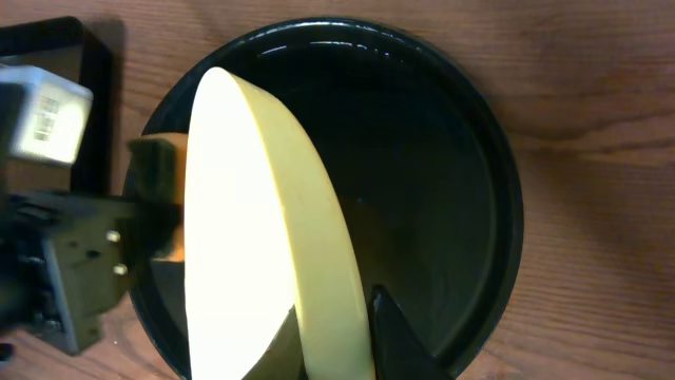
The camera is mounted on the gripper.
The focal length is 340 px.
In this image, the depth of pixel (296, 162) is roughly 0.087 meters.
Pixel (415, 240) has a depth from the camera of 0.296 meters.
Pixel (400, 145) and pixel (19, 179) differ in depth, and the closer of them is pixel (400, 145).
A string stretched from pixel (622, 333) to pixel (322, 299) would measure 0.301 meters.
From the viewpoint of this photo, pixel (322, 299) is 0.075 meters away.
Seen from the camera, pixel (487, 182) lies at a depth of 0.290 meters.
The estimated distance from pixel (415, 240) to pixel (296, 162) is 0.229 meters.
